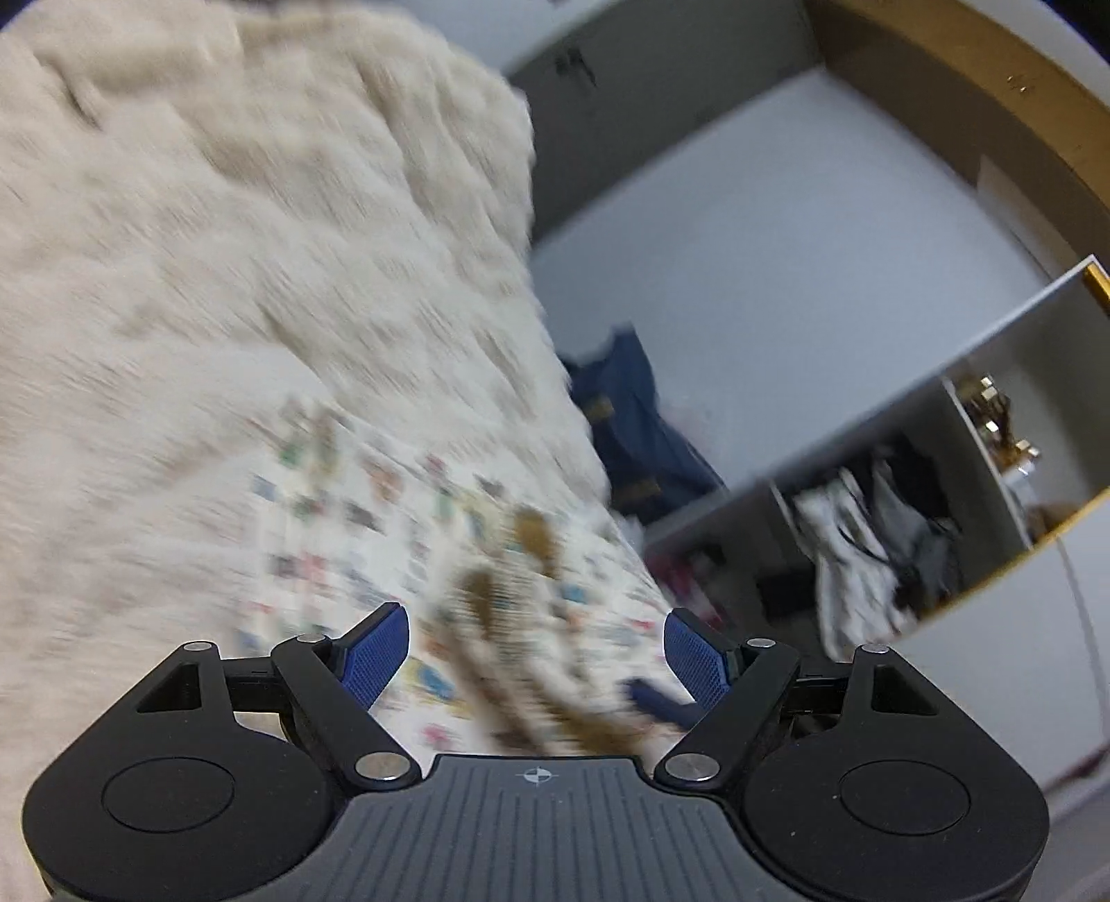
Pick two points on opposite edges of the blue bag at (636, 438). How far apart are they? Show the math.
True span ~ 46.4 cm
Edges: (593, 361), (675, 509)
Span in the image = sqrt((675 - 593)**2 + (509 - 361)**2) = 169 px
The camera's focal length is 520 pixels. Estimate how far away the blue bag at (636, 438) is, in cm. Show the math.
Distance = focal length * true span / span in the image = 520 * 46.4 / 169 = 142.8 cm
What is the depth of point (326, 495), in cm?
20.8
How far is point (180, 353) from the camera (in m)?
0.189
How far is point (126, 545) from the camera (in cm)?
13.8
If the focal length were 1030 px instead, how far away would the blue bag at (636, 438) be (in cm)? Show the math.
Distance = focal length * true span / span in the image = 1030 * 46.4 / 169 = 282.8 cm
